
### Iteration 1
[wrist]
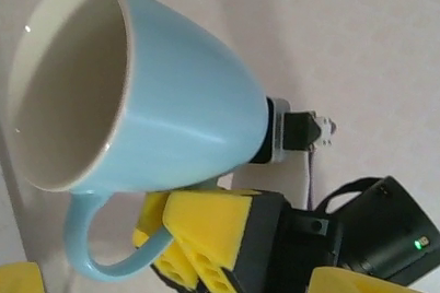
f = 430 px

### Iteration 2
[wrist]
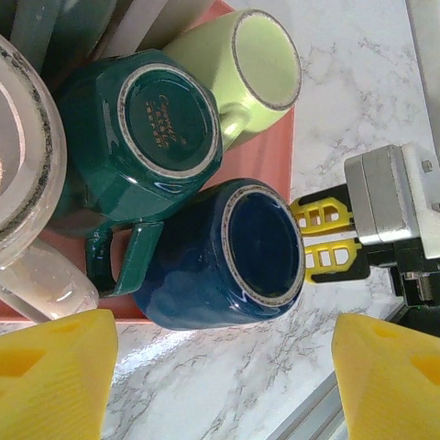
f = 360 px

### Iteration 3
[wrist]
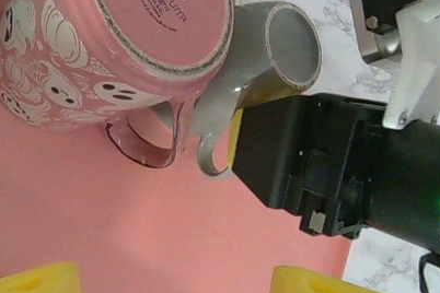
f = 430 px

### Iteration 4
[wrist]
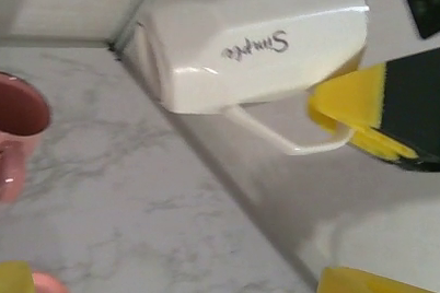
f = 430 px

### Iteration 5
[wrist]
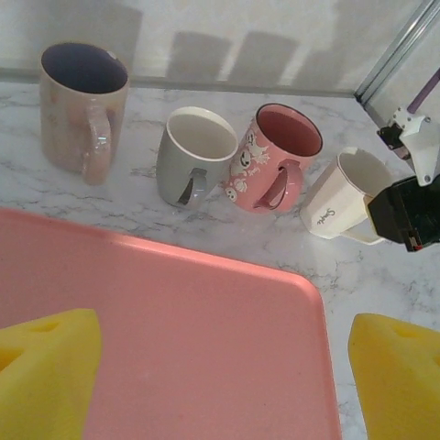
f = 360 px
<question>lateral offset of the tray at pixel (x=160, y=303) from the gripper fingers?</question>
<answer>left 6.7 cm</answer>
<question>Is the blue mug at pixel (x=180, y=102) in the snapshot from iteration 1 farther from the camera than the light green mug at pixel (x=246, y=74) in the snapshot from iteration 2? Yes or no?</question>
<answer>no</answer>
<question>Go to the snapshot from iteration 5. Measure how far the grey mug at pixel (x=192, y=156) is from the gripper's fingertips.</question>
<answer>around 27.7 cm</answer>
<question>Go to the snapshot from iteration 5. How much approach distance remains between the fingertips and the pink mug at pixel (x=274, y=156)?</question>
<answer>around 31.1 cm</answer>
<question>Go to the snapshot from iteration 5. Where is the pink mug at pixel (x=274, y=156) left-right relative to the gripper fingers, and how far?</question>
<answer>right 5.1 cm</answer>
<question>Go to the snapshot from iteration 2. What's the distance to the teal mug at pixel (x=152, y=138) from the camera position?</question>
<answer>around 13.9 cm</answer>
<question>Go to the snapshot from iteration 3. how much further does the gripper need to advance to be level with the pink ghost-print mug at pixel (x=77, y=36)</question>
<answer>around 9.4 cm</answer>
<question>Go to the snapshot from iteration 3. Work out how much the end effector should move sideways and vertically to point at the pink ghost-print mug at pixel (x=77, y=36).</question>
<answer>left 3.9 cm and up 3.1 cm</answer>
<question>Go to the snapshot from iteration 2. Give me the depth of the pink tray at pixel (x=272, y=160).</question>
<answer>around 34.6 cm</answer>
